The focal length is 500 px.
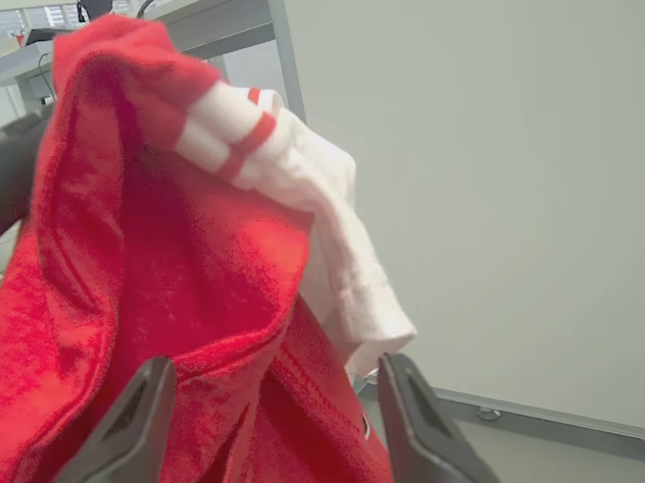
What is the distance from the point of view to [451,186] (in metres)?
0.739

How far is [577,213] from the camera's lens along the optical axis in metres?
0.664

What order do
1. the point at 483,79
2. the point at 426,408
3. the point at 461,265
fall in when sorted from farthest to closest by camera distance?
the point at 461,265
the point at 483,79
the point at 426,408

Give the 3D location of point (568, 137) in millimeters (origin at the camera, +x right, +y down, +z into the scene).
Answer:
(288, -119, 644)

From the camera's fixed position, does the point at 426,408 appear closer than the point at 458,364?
Yes

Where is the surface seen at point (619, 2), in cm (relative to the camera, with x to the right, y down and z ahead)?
(30.2, -24.0, 58.0)

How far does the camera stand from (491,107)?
68.0 cm

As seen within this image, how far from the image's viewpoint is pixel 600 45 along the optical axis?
23.66 inches

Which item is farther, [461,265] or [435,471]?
[461,265]

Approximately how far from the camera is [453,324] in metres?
0.809

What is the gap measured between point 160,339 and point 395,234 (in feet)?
2.337

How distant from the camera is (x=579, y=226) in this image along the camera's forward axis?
668mm

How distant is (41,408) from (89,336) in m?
0.016

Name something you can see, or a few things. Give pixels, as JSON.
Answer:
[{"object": "red fabric", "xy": [158, 255]}]

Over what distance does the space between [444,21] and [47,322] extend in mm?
676

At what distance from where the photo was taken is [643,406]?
0.692 metres

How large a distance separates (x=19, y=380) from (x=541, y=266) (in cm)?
71.2

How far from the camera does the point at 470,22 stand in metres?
0.661
